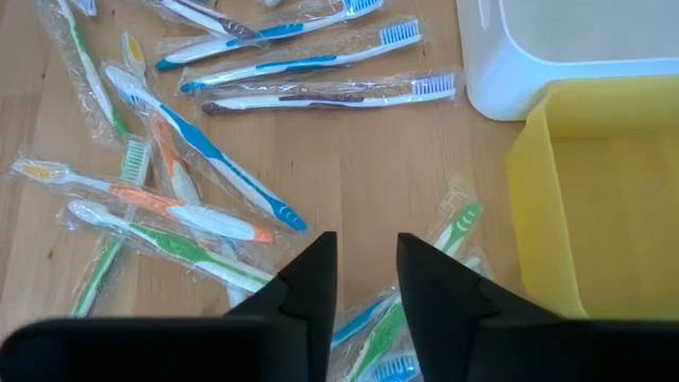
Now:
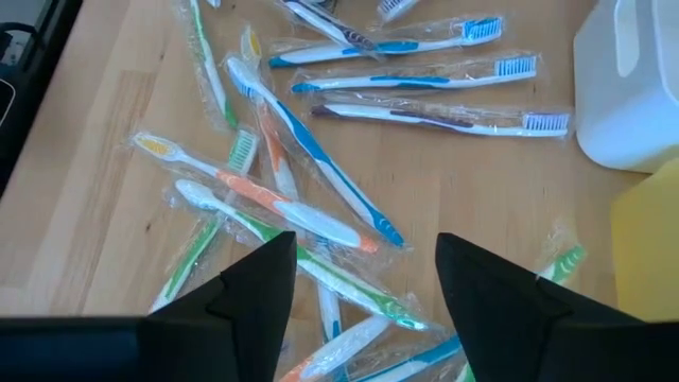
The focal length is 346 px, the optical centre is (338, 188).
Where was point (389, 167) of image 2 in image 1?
[286, 153]
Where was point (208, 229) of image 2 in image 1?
[109, 247]
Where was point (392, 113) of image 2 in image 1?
[281, 99]
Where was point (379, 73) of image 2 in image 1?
[265, 61]
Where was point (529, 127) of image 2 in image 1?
[418, 92]
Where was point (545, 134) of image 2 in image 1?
[435, 96]
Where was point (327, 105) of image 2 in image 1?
[216, 101]
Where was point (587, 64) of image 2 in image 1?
[465, 20]
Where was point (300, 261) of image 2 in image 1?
[202, 263]
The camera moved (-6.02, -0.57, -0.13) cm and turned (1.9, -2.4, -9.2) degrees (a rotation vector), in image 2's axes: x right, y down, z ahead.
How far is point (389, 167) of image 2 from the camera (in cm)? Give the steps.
In image 1: (286, 153)
Lens distortion: small
Without the rotation = (286, 153) rotated by (-1.9, 2.4, 9.2) degrees = (306, 158)
Shift in x = 306 - 389 = -83 px
Pixels from centre = 306 - 338 = -32 px
Depth = (focal length · move right - pixels from centre · move ahead) / shift = (346 · (-6.02) - (-32) · (-0.13)) / (-83) = (-2082.92 - 4.16) / (-83) = -2087.08 / (-83) = 25.1 cm
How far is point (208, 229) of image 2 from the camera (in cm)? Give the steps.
In image 1: (109, 247)
Lens distortion: small
Without the rotation = (109, 247) rotated by (-1.9, 2.4, 9.2) degrees = (121, 222)
Shift in x = 121 - 208 = -87 px
Pixels from centre = 121 - 338 = -217 px
Depth = (focal length · move right - pixels from centre · move ahead) / shift = (346 · (-6.02) - (-217) · (-0.13)) / (-87) = (-2082.92 - 28.21) / (-87) = -2111.13 / (-87) = 24.3 cm
